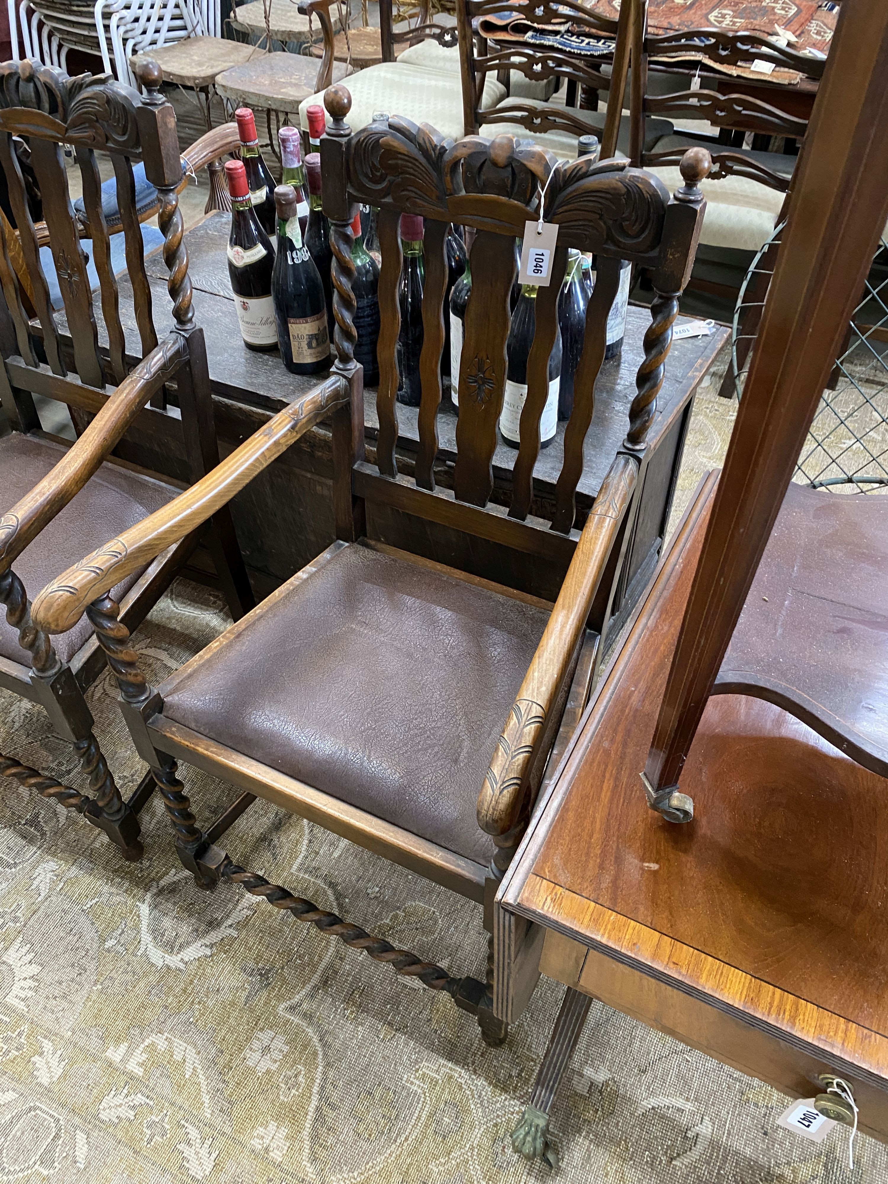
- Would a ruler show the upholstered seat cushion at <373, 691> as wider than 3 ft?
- no
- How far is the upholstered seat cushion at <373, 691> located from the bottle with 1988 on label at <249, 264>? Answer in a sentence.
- I get 2.3 ft.
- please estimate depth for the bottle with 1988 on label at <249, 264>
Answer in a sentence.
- It's about 5.3 ft away.
